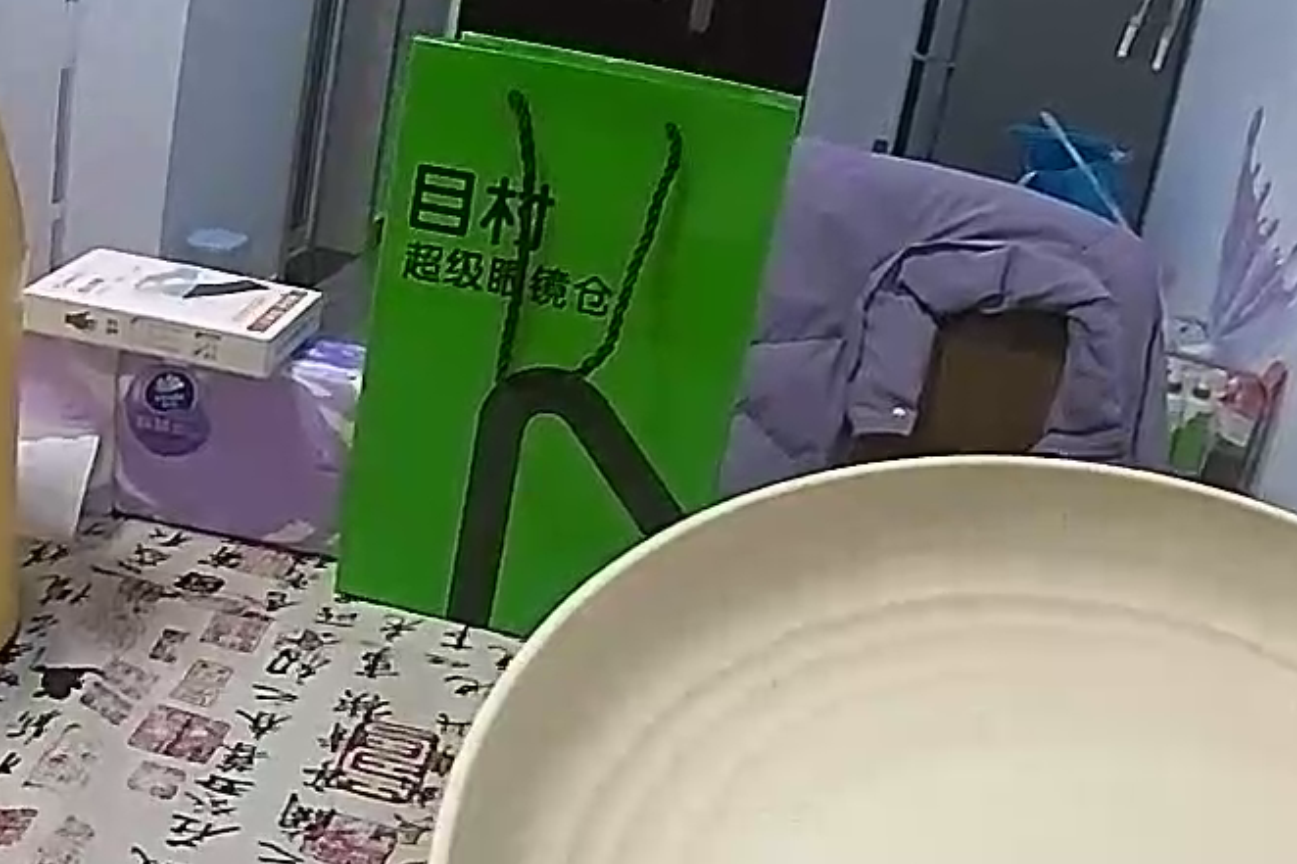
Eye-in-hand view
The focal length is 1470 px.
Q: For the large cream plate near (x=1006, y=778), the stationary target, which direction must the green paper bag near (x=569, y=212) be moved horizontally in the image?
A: right
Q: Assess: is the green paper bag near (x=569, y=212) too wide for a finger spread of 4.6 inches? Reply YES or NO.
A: YES
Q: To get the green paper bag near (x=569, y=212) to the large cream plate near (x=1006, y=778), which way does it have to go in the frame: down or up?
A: down
